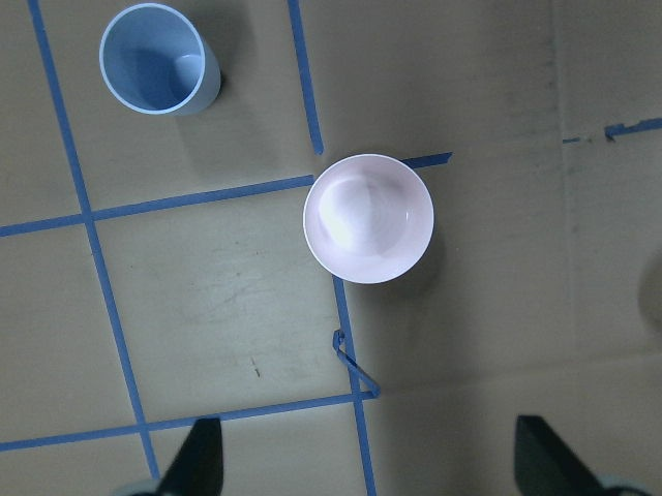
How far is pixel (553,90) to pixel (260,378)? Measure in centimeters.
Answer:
roughly 41.4 centimeters
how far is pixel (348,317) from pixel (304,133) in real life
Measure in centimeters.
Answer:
roughly 19.2 centimeters
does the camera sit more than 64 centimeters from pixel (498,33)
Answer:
nope
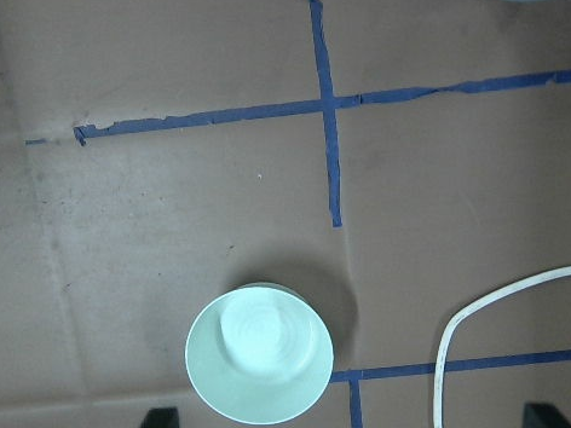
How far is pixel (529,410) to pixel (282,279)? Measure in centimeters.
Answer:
roughly 34.9 centimeters
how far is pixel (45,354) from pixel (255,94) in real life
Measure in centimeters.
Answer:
roughly 29.8 centimeters
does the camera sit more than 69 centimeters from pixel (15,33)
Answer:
nope
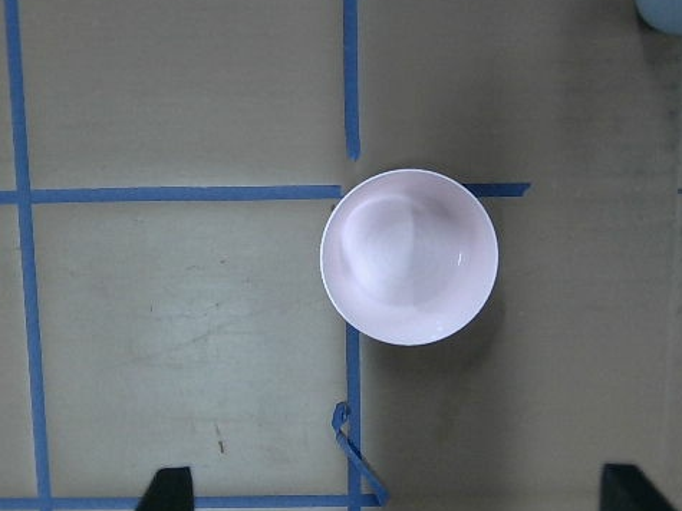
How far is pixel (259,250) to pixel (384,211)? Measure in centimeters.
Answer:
roughly 9.6 centimeters
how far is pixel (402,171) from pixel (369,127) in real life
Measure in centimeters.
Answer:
roughly 5.5 centimeters
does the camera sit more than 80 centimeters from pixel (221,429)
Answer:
nope
